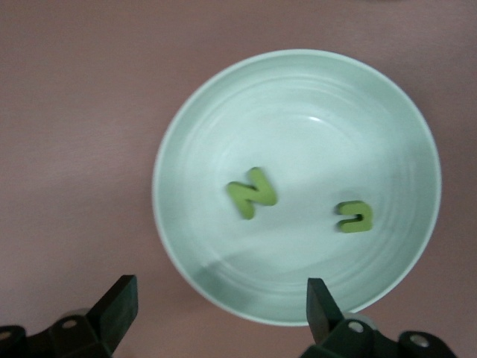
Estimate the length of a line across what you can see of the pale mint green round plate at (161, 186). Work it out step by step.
Real size ~ 19.7 cm
Edge pixels: (156, 222), (437, 150)
Apparent size = sqrt((437 - 156)**2 + (222 - 150)**2) = 290 px
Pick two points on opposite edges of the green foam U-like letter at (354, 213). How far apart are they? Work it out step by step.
Real size ~ 2.4 cm
Edge pixels: (354, 201), (354, 232)
Apparent size = 232 - 201 = 31 px
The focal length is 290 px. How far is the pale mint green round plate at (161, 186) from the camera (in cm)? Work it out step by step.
Depth = focal length * real size / apparent size = 290 * 19.7 / 290 = 19.7 cm
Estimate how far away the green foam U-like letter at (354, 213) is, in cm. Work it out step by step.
Depth = focal length * real size / apparent size = 290 * 2.4 / 31 = 22.5 cm
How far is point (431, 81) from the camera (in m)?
0.205
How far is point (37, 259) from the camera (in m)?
0.252
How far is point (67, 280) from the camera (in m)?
0.255
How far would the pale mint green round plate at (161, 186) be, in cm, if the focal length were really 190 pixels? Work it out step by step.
Depth = focal length * real size / apparent size = 190 * 19.7 / 290 = 12.9 cm
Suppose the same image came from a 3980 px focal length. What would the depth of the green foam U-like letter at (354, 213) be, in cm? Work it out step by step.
Depth = focal length * real size / apparent size = 3980 * 2.4 / 31 = 308.1 cm
